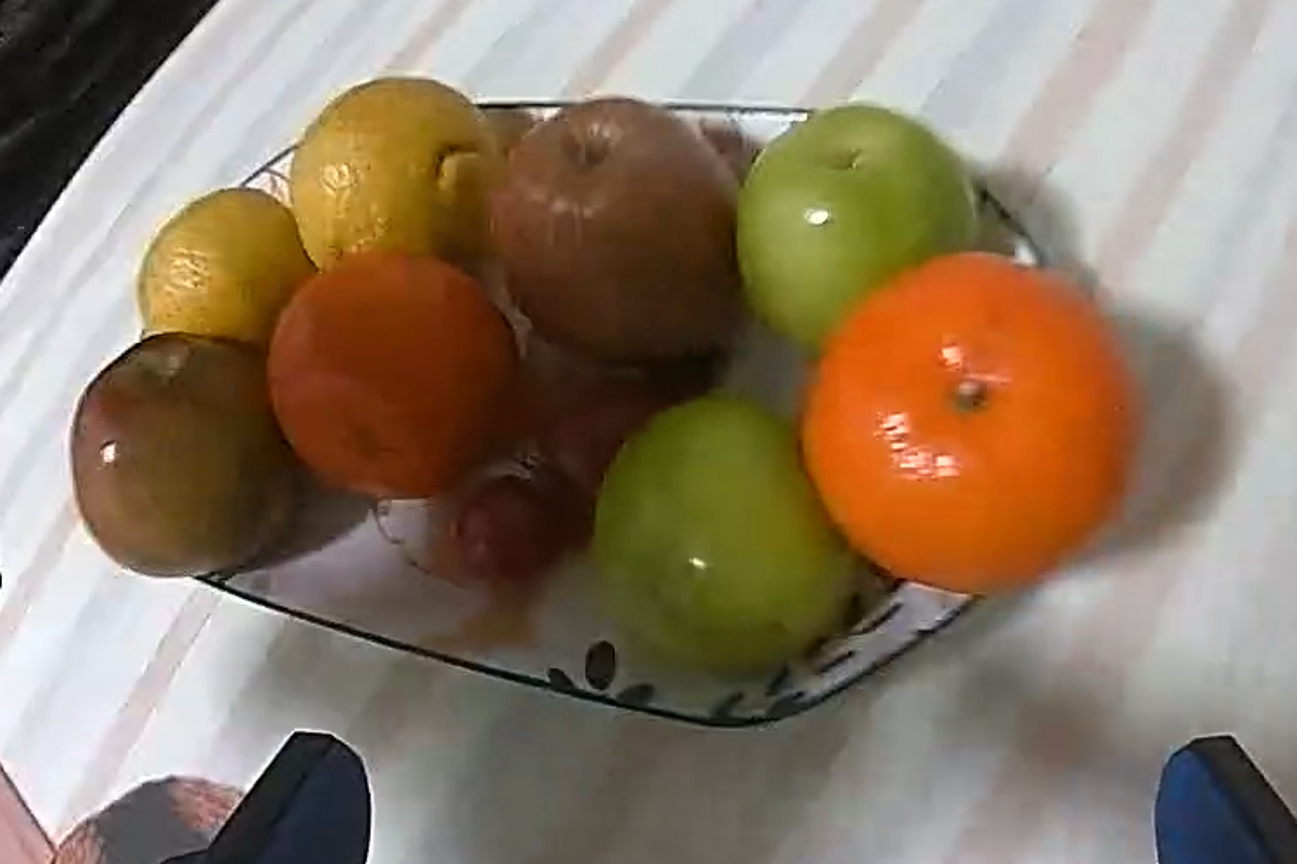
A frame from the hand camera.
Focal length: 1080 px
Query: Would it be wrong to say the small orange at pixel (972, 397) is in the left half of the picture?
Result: yes
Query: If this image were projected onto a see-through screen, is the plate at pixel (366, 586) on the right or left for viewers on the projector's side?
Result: left
